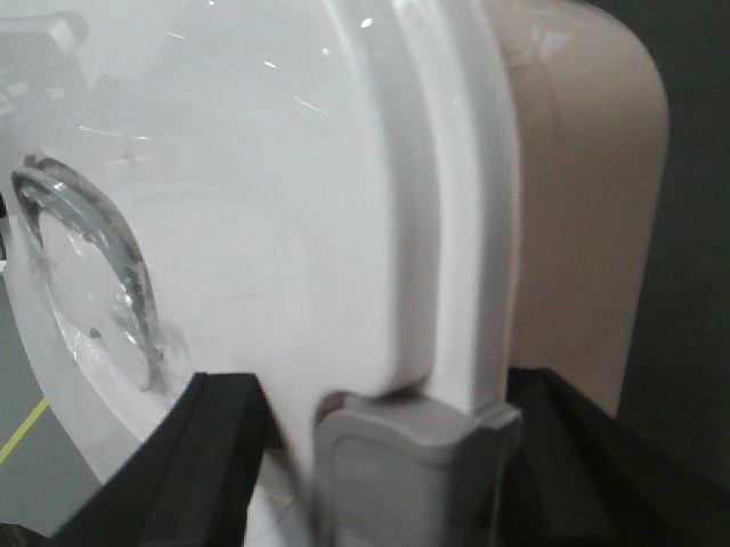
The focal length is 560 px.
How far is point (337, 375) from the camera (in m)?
0.092
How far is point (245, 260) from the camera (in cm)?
10.9
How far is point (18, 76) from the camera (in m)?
0.163
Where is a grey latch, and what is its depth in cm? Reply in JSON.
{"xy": [408, 467], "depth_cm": 7.9}
